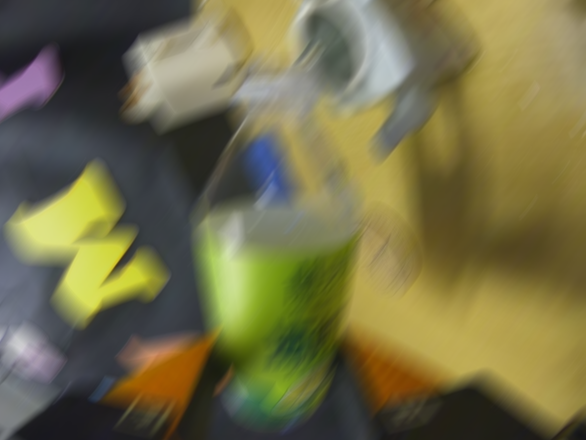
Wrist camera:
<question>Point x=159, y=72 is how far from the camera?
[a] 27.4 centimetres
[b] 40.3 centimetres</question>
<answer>a</answer>
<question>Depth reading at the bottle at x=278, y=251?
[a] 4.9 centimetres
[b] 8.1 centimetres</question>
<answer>b</answer>
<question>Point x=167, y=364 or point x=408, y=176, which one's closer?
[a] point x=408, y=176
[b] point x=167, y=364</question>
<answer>b</answer>
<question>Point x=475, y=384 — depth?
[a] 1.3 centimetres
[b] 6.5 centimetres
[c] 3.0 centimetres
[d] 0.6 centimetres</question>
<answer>b</answer>
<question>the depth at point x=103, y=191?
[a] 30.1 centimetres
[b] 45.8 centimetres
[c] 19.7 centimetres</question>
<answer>b</answer>
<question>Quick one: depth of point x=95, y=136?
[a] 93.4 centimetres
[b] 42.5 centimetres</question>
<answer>b</answer>
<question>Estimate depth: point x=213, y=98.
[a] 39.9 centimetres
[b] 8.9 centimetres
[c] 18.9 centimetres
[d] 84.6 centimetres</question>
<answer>a</answer>
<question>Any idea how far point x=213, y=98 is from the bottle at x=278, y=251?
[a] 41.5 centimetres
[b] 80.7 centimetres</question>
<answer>a</answer>
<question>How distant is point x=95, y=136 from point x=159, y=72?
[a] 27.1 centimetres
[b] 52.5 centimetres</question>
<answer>a</answer>
